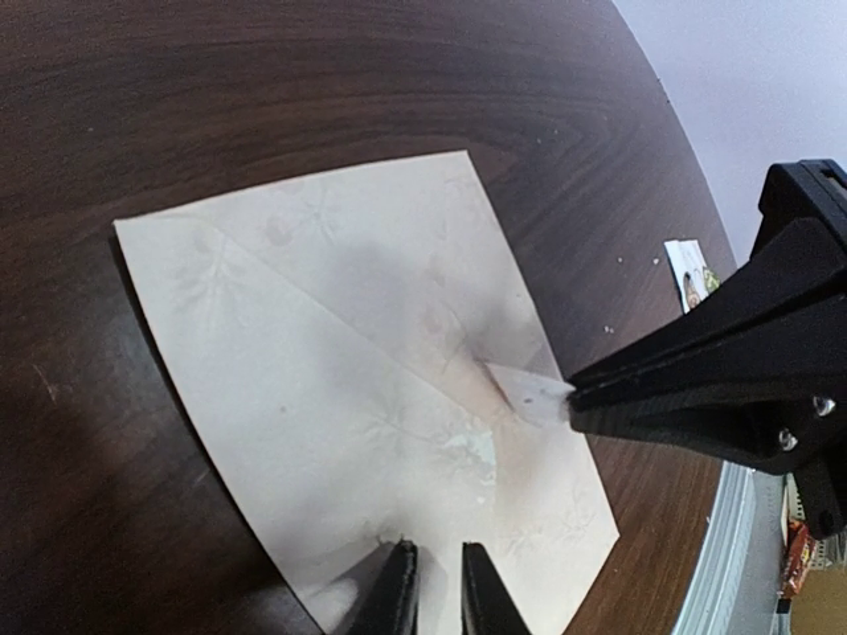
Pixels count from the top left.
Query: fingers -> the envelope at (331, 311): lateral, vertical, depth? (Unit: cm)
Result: left: 2.4 cm, then up: 5.1 cm, then forward: 2.7 cm
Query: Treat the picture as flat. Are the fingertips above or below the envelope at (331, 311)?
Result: below
